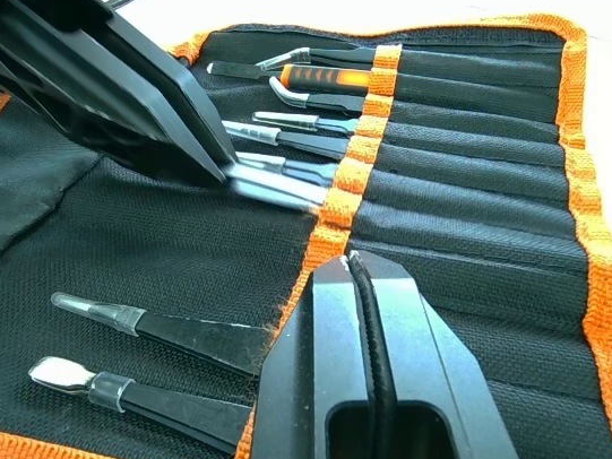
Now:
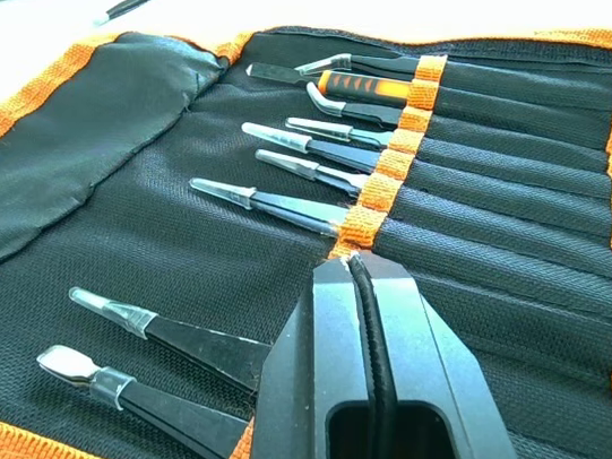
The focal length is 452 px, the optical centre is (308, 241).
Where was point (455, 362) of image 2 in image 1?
on the gripper
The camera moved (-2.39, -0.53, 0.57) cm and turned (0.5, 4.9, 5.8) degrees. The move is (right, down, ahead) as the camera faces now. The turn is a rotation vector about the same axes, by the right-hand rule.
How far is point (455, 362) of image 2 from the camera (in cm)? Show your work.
Same point in image 1: it moves with the camera, so can't triangulate
Estimated depth: about 6.5 cm
